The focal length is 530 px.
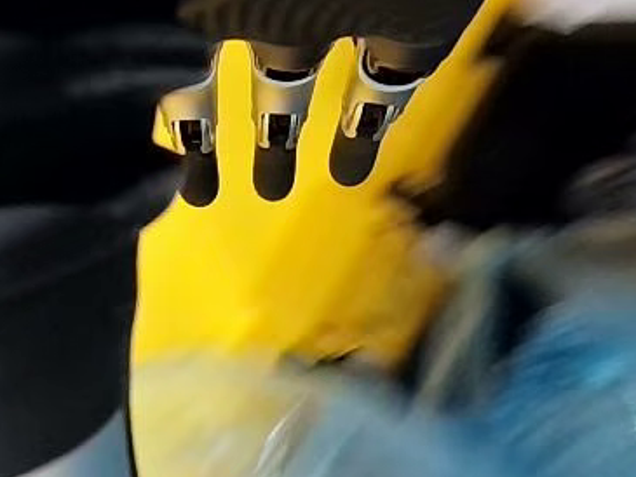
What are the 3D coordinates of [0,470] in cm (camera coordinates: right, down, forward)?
(-3.6, 2.7, 5.7)

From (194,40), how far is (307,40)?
0.028m

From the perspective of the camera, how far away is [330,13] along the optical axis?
0.242ft

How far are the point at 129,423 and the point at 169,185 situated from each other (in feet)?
0.124

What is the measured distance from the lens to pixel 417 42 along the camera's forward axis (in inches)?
3.39

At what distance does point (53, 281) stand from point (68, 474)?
0.027 metres

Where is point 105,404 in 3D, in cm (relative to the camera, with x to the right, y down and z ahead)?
(-2.7, 2.1, 6.4)

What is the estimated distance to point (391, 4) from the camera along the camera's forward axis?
0.075 m

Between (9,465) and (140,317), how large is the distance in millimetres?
234

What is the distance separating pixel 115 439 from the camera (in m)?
0.069

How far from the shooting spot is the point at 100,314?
5.9 cm

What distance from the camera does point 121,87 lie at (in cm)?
5.0

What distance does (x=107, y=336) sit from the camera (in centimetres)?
6.1

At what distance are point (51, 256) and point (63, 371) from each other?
16 mm

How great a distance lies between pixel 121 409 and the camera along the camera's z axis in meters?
0.069

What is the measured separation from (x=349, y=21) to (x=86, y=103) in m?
0.043

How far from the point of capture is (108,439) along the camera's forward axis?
0.067m

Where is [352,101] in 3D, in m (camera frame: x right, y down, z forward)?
(0.009, -0.036, 0.141)
